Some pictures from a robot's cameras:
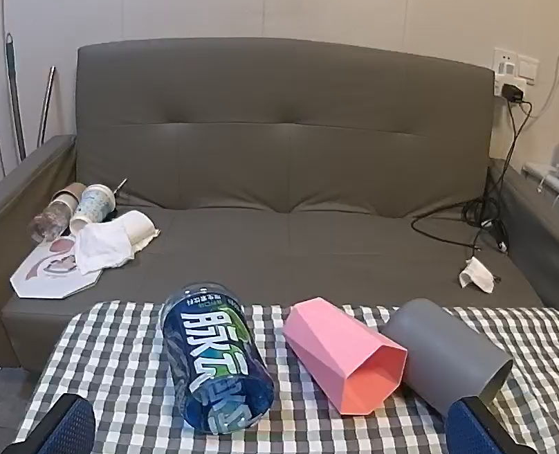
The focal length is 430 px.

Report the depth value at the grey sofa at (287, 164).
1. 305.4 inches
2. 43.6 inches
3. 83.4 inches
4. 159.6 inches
2.
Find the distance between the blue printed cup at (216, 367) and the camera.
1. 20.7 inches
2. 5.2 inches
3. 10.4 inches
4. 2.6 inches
3.
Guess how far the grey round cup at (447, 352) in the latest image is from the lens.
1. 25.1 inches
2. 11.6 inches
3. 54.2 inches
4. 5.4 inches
2.
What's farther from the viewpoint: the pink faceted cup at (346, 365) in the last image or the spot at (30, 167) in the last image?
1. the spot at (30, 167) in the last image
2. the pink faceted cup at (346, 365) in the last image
1.
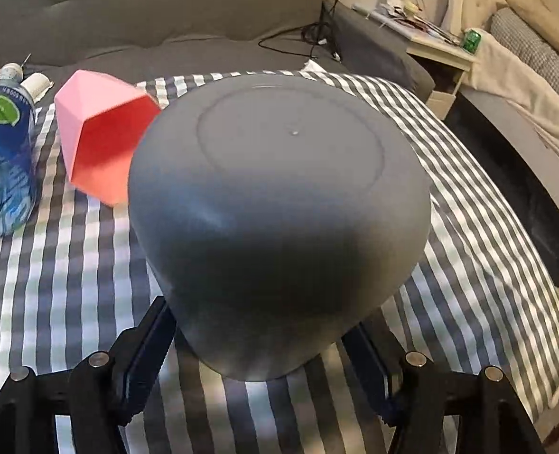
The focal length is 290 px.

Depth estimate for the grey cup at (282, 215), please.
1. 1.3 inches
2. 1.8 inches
2.
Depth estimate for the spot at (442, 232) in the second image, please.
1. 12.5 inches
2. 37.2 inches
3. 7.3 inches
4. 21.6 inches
3.
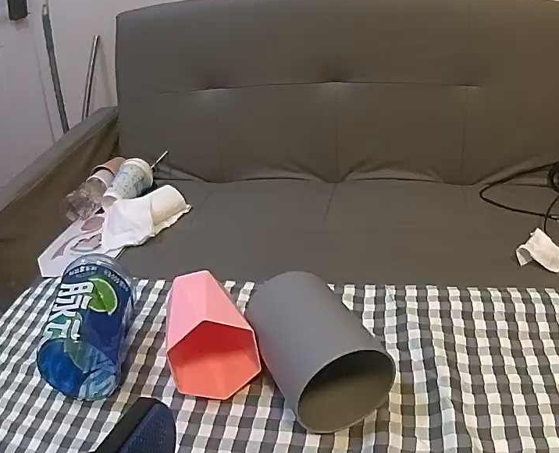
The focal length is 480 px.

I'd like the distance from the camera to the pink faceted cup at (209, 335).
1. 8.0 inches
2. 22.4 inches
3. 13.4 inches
3.
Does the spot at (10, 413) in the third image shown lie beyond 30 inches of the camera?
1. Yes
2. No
2.
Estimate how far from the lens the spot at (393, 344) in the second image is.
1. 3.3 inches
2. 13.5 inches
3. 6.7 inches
1.
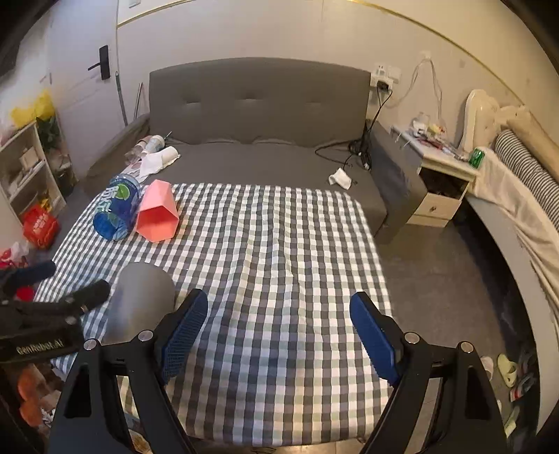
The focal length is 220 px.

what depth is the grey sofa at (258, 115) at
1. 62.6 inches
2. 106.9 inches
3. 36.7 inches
3.
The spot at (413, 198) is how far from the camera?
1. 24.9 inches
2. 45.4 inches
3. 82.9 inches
1.
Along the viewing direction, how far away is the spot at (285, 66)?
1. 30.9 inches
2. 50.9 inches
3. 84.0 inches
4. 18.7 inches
1.
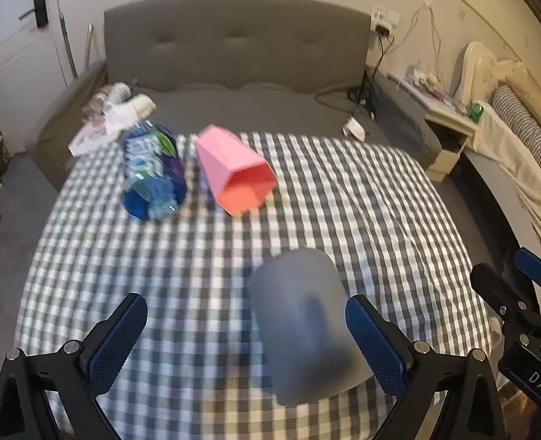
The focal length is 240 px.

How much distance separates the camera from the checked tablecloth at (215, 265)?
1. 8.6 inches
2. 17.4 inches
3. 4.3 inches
1.
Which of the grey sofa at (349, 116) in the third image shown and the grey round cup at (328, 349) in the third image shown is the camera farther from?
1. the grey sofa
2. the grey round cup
1.
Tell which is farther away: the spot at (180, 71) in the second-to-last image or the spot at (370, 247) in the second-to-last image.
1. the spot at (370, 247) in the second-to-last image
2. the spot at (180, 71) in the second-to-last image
2.
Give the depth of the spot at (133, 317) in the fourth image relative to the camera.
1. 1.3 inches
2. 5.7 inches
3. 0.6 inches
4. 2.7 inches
2.
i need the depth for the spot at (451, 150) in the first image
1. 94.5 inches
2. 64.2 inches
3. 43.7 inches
3.
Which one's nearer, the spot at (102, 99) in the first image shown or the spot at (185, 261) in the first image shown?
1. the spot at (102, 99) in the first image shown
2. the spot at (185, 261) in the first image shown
2.
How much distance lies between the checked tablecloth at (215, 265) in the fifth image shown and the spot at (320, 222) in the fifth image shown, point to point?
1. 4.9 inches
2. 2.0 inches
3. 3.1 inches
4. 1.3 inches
1.
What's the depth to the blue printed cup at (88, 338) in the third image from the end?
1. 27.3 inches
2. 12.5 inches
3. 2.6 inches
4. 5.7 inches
2.
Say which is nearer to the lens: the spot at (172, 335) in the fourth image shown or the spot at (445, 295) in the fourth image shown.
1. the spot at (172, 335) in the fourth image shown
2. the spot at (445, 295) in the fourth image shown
1.
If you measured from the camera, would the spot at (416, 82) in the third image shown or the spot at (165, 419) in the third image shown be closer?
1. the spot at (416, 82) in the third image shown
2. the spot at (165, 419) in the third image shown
2.
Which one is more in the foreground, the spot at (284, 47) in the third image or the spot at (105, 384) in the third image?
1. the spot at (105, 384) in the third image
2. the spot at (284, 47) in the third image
1.
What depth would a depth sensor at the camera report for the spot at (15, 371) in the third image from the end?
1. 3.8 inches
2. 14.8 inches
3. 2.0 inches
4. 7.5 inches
2.
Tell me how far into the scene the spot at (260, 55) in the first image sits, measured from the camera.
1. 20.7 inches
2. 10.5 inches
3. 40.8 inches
3.
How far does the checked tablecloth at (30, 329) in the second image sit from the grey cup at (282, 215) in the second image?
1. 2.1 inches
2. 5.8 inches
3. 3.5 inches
2.
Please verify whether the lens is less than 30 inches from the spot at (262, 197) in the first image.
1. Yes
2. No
2.
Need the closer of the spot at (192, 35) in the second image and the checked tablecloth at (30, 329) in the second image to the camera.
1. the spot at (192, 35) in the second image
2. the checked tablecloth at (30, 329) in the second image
2.
